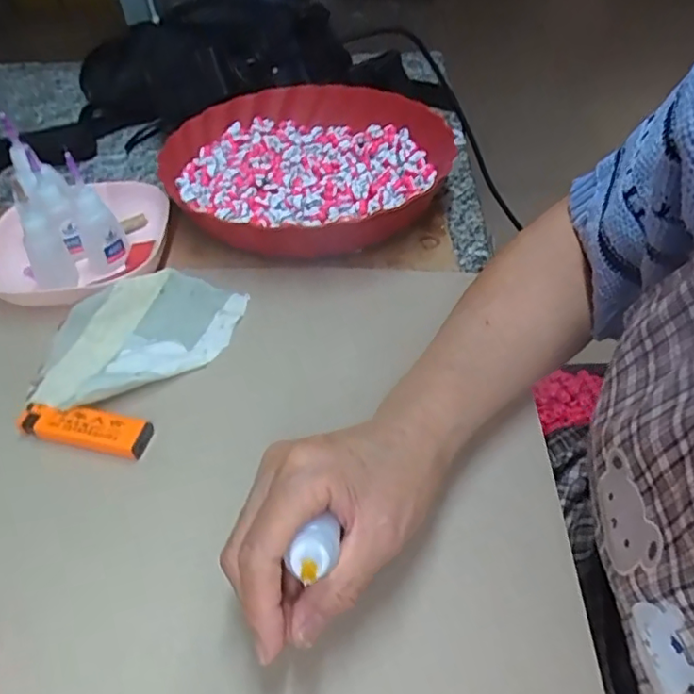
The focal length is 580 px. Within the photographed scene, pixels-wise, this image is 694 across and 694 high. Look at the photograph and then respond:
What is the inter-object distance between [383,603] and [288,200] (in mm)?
336

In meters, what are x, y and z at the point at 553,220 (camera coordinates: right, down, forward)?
(0.144, -0.089, 0.405)

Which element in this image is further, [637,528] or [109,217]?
[109,217]

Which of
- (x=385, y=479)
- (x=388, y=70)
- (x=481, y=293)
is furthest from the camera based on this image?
(x=388, y=70)

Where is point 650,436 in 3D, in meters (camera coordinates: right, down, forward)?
(0.118, 0.035, 0.227)

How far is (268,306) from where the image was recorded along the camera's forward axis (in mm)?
428

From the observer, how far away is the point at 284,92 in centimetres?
57.8

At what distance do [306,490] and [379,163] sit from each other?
38.2 cm

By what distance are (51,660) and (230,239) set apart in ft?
0.943

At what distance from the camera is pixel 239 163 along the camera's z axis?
0.535 metres

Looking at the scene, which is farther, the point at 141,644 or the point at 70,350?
the point at 70,350

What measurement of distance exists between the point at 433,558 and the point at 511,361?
11.9 centimetres

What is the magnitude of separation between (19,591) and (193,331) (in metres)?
0.183

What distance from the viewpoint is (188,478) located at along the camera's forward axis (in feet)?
1.093

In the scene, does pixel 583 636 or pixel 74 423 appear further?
pixel 74 423

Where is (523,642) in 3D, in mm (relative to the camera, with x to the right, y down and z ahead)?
(84, 141, 277)

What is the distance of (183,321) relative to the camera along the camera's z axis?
41.1 cm

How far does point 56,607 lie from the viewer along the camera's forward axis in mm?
294

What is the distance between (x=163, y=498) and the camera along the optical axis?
32.7 cm

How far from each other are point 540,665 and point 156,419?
247mm

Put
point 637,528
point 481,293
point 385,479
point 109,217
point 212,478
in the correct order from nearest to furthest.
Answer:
point 637,528 < point 385,479 < point 212,478 < point 481,293 < point 109,217

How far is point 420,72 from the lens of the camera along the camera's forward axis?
28.62 inches

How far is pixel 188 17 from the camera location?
0.639 metres
